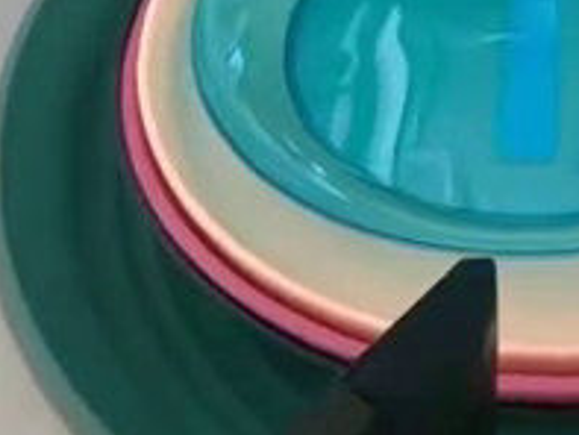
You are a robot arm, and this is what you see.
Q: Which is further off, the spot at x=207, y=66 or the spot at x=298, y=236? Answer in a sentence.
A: The spot at x=207, y=66 is the farther one.
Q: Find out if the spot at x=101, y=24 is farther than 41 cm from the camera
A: No.
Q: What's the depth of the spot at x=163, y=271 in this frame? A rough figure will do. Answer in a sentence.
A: That's 20 cm.
